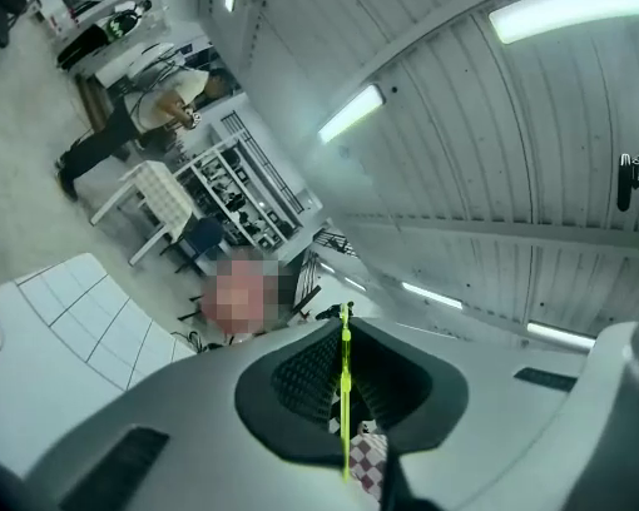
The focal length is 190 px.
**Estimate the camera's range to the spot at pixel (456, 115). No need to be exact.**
113 centimetres, roughly.

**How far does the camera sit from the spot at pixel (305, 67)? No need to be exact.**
183 centimetres.

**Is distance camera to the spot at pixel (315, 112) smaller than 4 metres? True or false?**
True

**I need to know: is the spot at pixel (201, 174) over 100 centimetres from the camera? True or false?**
True

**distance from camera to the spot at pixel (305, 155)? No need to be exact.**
Around 358 centimetres.

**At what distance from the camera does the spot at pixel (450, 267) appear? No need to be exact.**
About 263 centimetres from the camera.

